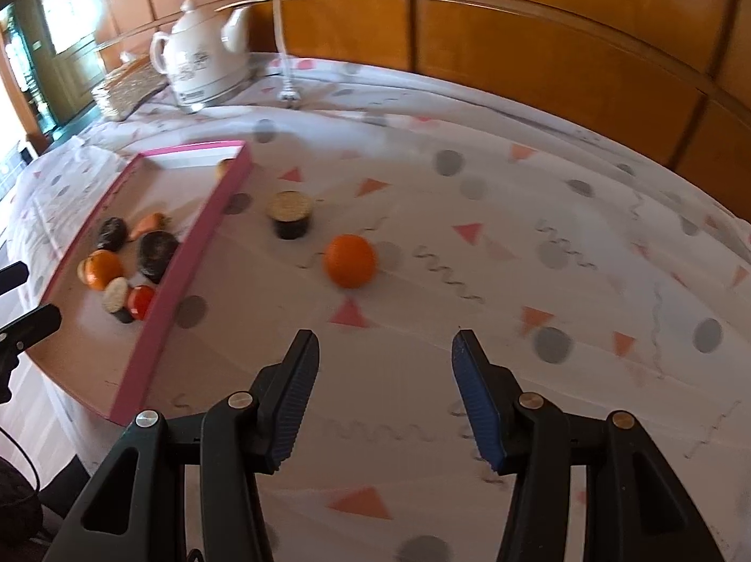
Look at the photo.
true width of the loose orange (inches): 1.6
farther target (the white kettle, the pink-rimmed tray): white kettle
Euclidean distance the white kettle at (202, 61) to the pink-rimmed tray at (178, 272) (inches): 15.0
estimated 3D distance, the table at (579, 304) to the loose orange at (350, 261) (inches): 7.3
